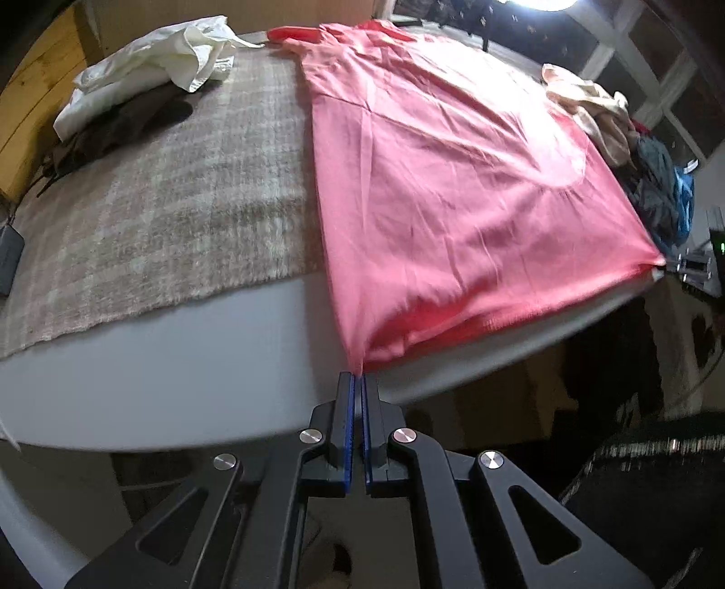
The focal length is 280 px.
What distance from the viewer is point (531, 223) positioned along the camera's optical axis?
175 millimetres

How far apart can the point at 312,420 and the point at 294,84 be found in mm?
299

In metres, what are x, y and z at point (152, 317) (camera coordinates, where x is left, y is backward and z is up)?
(0.118, -0.129, -0.007)

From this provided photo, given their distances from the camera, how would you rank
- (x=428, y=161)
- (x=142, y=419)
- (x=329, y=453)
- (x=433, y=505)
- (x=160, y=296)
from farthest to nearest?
(x=428, y=161), (x=160, y=296), (x=142, y=419), (x=329, y=453), (x=433, y=505)

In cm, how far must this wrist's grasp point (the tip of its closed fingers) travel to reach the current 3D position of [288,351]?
3.7

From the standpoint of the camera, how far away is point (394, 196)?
0.530 ft

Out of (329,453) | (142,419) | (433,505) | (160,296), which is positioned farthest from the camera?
(160,296)

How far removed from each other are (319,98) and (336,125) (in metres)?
0.046

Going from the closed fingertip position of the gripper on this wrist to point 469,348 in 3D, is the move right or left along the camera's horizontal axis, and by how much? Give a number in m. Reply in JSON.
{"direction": "right", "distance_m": 0.064}

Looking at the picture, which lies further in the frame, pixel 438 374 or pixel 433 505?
pixel 438 374

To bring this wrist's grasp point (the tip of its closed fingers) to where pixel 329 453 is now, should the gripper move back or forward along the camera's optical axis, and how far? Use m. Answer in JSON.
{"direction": "back", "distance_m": 0.058}

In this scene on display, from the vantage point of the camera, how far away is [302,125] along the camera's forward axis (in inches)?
7.51

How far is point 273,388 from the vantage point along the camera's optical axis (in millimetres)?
129

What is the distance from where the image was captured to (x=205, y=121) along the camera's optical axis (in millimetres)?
184

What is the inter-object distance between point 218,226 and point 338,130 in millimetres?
111

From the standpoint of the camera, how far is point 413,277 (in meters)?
0.144

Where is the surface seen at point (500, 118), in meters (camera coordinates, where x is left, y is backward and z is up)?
(-0.155, -0.221, 0.204)

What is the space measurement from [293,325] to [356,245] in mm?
54

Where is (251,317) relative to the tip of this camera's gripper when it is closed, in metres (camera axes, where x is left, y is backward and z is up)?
(0.055, -0.009, 0.029)

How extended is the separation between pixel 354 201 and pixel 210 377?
126mm

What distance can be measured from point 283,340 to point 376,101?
0.211 meters

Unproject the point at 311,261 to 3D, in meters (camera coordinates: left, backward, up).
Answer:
(0.025, -0.151, 0.025)

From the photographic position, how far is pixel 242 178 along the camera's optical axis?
166 millimetres

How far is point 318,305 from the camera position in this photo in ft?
0.483

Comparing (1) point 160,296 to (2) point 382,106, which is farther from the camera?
(2) point 382,106

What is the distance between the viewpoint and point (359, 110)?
0.613ft

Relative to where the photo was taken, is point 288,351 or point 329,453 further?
point 288,351
